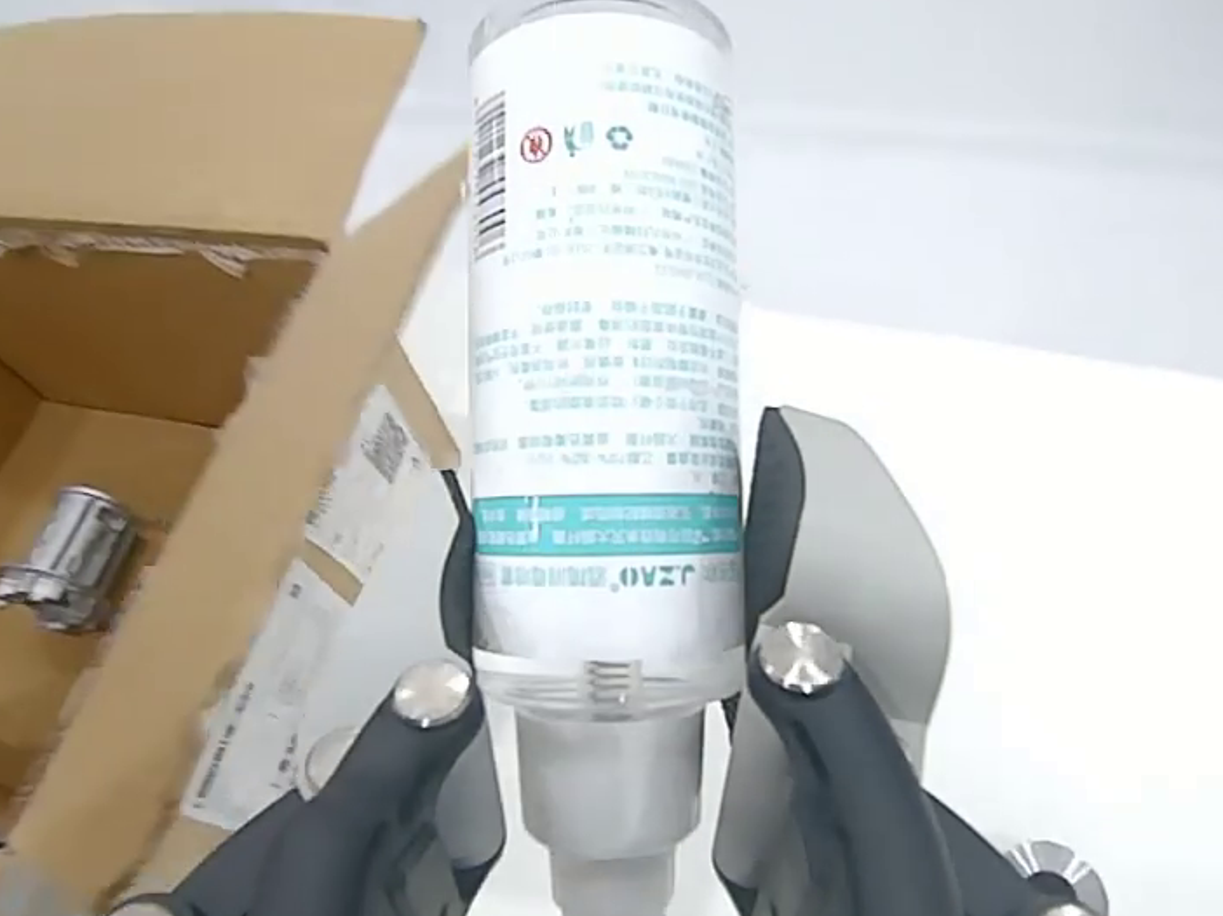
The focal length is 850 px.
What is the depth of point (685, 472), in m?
0.11
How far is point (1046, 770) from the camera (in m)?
0.34
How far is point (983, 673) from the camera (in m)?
0.37
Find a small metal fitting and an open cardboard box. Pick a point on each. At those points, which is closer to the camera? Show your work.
Small metal fitting: at (65, 556), depth ~ 40.9 cm
Open cardboard box: at (129, 131), depth ~ 37.0 cm
Comparison: 37.0 < 40.9
Closer to the camera: open cardboard box
